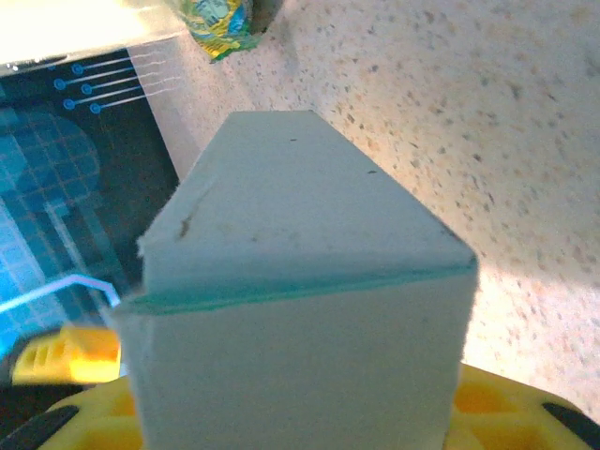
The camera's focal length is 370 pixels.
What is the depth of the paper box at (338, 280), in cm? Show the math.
Physical span ~ 4.1 cm
Edge pixels: (144, 280), (475, 280)
Span in the image = 475 - 144 = 331 px
Distance = focal length * physical span / span in the image = 370 * 4.1 / 331 = 4.6 cm
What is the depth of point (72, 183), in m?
0.695
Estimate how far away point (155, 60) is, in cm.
47.8
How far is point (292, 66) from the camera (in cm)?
18.8
